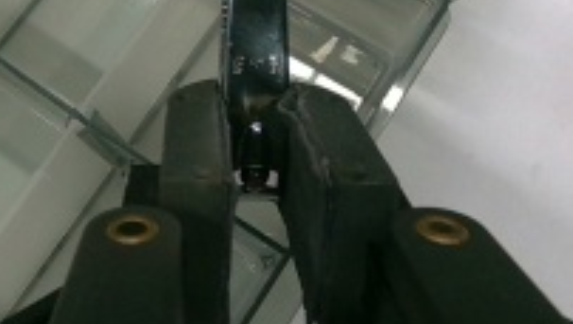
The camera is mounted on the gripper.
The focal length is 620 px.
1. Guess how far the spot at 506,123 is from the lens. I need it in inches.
Approx. 6.7 inches.
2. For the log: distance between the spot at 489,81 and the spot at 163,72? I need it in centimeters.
Approx. 8.8 centimeters.
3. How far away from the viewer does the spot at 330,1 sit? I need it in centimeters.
Approx. 17.3 centimeters.
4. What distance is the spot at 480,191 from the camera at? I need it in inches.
Approx. 6.6 inches.
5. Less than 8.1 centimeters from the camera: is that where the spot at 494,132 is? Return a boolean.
False
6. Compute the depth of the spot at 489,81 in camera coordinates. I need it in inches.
Approx. 6.8 inches.
